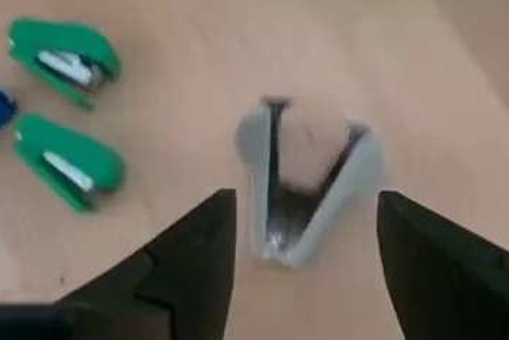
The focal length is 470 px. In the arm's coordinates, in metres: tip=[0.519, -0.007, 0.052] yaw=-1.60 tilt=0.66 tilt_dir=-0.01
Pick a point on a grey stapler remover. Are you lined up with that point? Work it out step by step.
Grey stapler remover: pixel (292, 224)
Going straight down, the gripper lands at: (300, 237)
Offset right in the picture ≈ -0.003 m
Offset up in the picture ≈ 0.004 m
Picture right, in the arm's axes = (cos(yaw), sin(yaw)) = (cos(-1.60), sin(-1.60)) = (-0.029, -1.000)
Picture up, in the arm's axes = (-sin(yaw), cos(yaw)) = (1.000, -0.029)
Move = offset right × picture right + offset up × picture up = -0.003 × (-0.029, -1.000) + 0.004 × (1.000, -0.029) = (0.004, 0.003) m
Goal = tip + move = (0.519, -0.007) + (0.004, 0.003) = (0.523, -0.004) m
Length of the move = √(0.004² + 0.003²) = 0.005 m
Lined up (within 0.02 m)? 0.005 < 0.02, so yes
